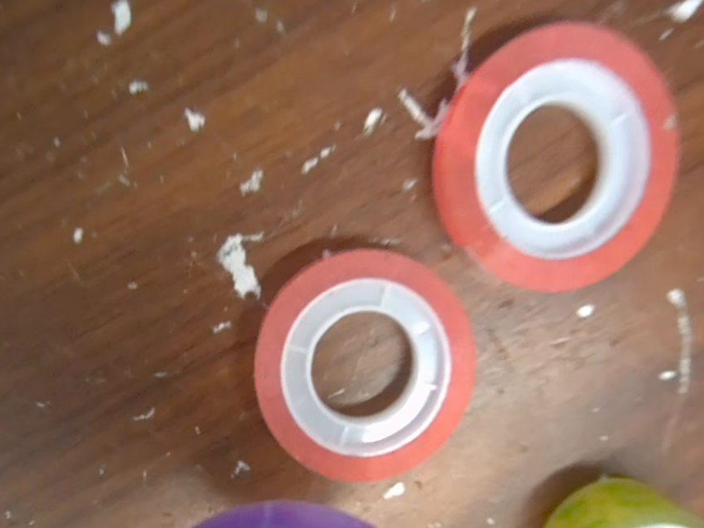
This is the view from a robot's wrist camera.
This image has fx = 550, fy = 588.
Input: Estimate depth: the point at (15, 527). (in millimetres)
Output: 122 millimetres
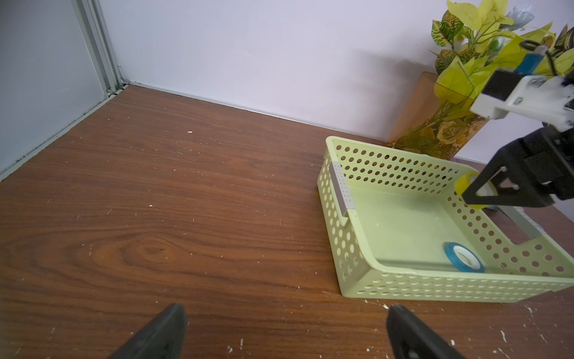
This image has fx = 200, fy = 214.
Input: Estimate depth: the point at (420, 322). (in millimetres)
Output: 79 millimetres
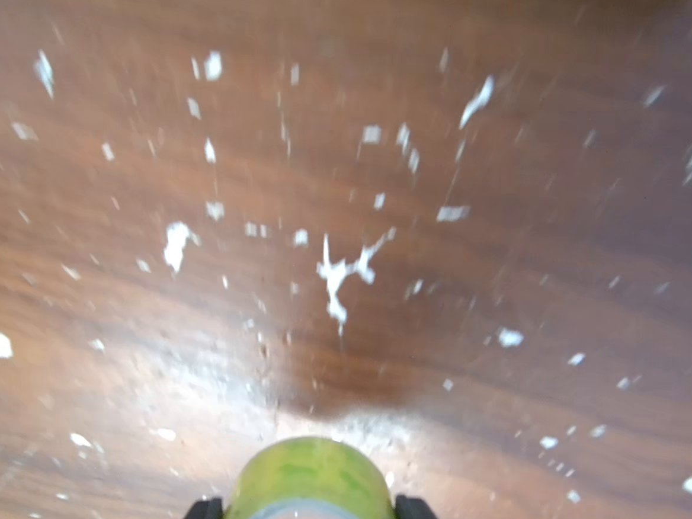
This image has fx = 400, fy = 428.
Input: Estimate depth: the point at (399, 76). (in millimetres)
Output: 137 millimetres
